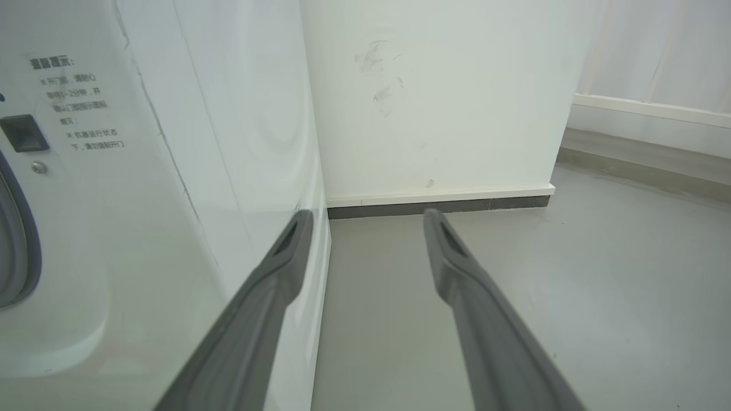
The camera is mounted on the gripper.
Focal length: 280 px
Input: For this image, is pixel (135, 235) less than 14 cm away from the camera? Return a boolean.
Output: false
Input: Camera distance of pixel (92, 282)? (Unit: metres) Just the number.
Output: 0.226
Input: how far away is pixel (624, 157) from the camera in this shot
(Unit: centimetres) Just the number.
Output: 106.9
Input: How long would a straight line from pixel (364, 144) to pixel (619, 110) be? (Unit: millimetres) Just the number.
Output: 1148
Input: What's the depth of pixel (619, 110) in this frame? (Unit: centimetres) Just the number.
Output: 113.7
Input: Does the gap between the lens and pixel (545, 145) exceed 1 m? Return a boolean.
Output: false
